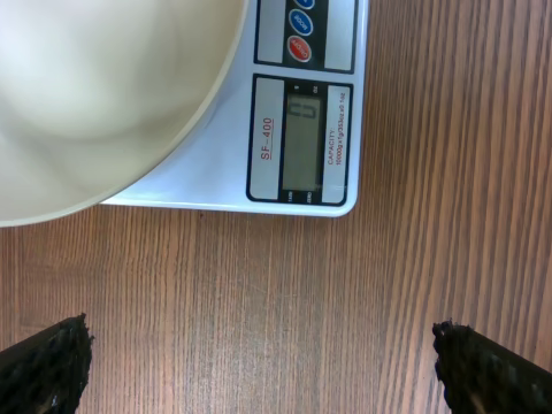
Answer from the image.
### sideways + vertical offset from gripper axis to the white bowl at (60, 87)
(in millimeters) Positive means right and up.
-102, 46

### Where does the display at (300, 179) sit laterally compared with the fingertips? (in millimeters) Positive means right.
16

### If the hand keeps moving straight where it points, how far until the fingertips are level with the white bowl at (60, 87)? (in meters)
0.11

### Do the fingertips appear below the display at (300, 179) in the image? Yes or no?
Yes.

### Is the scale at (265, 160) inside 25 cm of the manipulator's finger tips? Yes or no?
Yes.

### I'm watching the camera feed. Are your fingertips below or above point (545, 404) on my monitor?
Above.

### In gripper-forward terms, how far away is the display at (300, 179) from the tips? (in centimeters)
12

